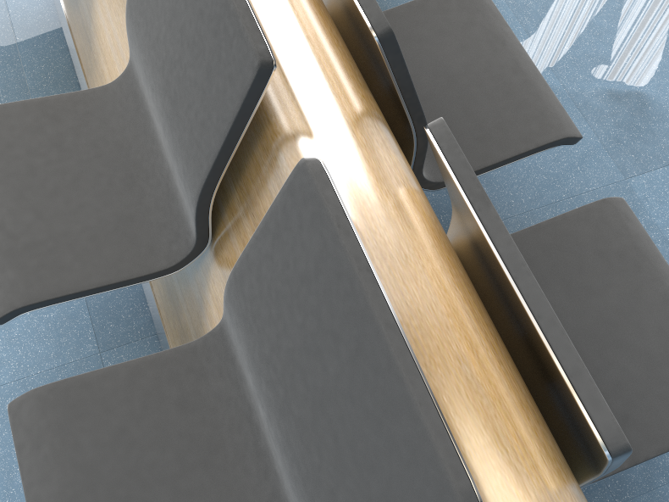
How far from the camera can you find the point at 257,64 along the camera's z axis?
3.51 ft

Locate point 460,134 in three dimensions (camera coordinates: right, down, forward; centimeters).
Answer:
(28, -26, 166)

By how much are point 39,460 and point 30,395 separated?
0.12 meters

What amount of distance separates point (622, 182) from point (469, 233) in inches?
41.0

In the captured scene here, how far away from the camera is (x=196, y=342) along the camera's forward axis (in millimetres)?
1397

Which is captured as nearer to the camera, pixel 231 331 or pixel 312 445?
pixel 312 445

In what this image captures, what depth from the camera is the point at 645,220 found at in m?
2.06

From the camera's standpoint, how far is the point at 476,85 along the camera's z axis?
1.72 metres

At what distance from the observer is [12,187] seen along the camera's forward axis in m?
1.49

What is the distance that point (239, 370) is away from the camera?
1.32 metres

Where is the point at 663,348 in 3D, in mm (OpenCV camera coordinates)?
(617, 184, 1442)

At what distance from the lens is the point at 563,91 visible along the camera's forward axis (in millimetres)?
2250

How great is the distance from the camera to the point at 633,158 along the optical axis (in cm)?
216

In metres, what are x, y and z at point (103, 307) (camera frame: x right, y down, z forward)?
(-0.57, 0.14, 1.82)

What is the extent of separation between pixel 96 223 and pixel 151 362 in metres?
0.32

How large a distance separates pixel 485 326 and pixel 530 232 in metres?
0.57

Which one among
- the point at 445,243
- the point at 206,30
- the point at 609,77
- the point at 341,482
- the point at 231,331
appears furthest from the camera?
the point at 609,77

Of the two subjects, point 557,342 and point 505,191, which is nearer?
point 557,342

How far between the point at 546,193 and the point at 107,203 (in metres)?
1.18

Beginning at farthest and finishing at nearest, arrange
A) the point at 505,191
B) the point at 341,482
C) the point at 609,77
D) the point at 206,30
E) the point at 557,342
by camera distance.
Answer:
the point at 609,77 > the point at 505,191 > the point at 206,30 > the point at 341,482 > the point at 557,342

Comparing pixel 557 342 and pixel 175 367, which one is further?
pixel 175 367

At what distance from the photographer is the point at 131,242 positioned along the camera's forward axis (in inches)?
58.4

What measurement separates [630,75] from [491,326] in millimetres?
1470
